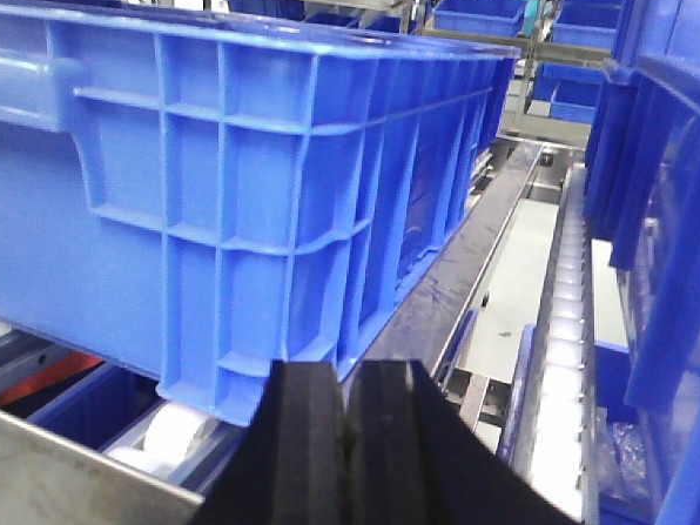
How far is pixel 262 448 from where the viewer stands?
0.276 ft

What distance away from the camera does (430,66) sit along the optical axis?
12.62 inches

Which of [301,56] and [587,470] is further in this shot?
[587,470]

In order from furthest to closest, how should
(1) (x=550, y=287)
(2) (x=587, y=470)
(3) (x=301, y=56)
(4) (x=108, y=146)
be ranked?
(1) (x=550, y=287), (2) (x=587, y=470), (4) (x=108, y=146), (3) (x=301, y=56)

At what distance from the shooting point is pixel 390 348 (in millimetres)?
319

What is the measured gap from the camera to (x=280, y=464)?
0.08m

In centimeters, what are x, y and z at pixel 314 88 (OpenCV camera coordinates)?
(-1.2, -6.0, 19.8)

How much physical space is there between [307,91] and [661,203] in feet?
0.88

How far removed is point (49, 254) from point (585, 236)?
522mm

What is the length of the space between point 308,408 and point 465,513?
3.3 cm

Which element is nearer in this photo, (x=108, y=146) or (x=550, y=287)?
(x=108, y=146)

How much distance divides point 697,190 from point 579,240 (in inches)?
14.51

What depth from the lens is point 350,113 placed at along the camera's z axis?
0.23m

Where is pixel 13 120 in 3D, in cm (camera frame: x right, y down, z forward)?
(-13.3, -5.6, 22.6)

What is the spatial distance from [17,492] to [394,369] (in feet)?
0.63

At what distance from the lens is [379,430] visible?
9.1cm

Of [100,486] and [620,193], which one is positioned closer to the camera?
[100,486]

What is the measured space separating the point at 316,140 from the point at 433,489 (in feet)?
0.52

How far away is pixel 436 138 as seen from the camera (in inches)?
15.59

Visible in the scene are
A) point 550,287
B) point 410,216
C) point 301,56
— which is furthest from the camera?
point 550,287

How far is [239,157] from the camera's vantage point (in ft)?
0.71

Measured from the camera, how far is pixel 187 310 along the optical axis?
25.3 centimetres

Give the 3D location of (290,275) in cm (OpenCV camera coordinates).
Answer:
(-2.4, 0.5, 23.1)
